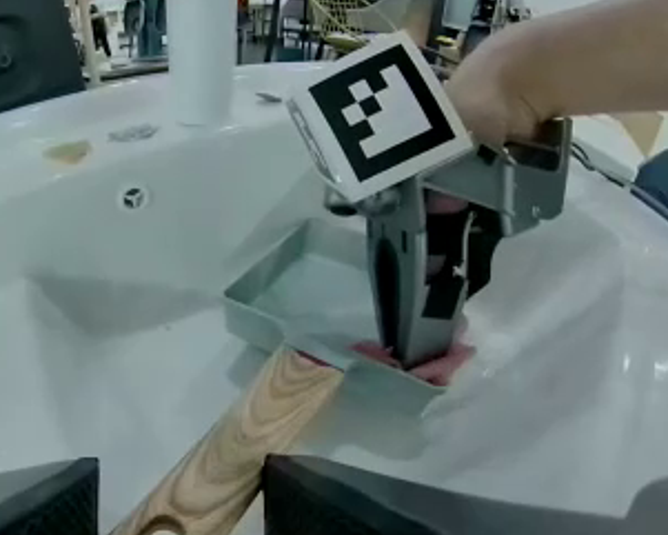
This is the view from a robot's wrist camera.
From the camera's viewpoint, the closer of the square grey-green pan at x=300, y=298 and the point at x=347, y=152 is the point at x=347, y=152.
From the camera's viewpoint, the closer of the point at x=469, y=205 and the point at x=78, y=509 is the point at x=78, y=509.
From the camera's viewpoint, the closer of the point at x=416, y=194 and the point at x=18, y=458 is the point at x=18, y=458.
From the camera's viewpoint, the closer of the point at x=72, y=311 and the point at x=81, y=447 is the point at x=81, y=447.
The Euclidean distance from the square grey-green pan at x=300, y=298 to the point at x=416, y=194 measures 17 centimetres.
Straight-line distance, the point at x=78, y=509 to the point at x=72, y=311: 20 centimetres.
